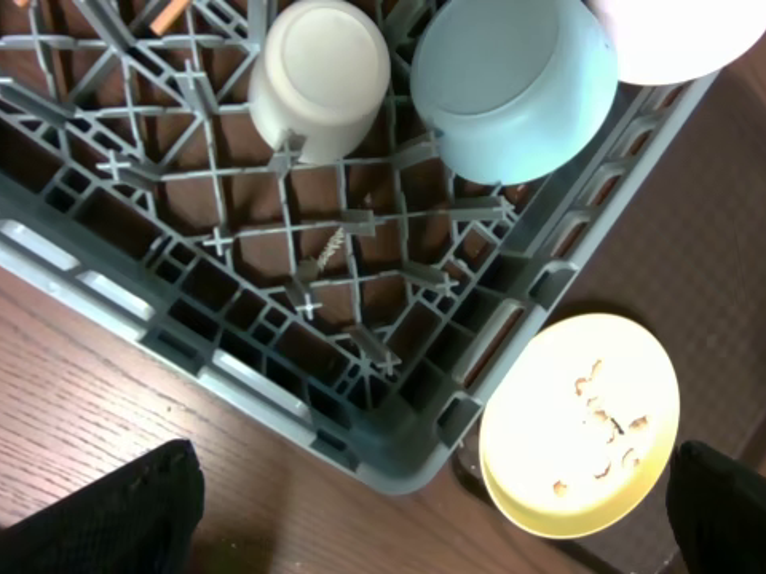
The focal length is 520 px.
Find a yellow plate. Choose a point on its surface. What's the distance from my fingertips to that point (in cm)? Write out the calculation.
Where the fingertips would meet: pixel (424, 471), depth ≈ 9.5 cm
Yellow plate: pixel (544, 448), depth ≈ 42.1 cm
Ahead = object depth − fingertip depth = 42.1 − 9.5 = 32.6 cm
Right of the fingertips ≈ 9.4 cm
Down from the fingertips ≈ 9.7 cm
Total distance = √(ahead² + right² + down²) = √(32.6² + 9.4² + 9.7²) = 35.3 cm
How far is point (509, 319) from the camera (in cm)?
32.4
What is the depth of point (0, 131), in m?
0.276
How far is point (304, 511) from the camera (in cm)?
36.9
